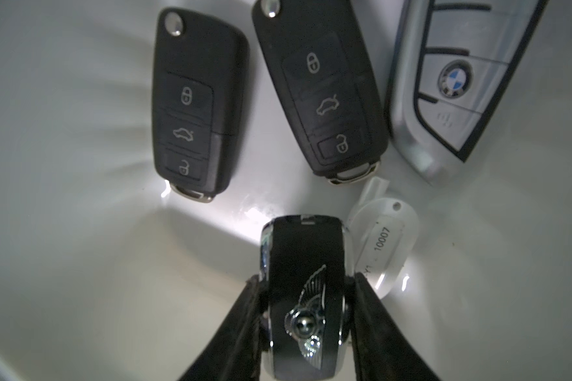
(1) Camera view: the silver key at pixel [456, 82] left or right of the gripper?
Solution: Right.
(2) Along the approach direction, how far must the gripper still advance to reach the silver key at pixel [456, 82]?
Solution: 1.3 in.
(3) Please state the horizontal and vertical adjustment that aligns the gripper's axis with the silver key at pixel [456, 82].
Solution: Right 2.3 in, then up 3.3 in.
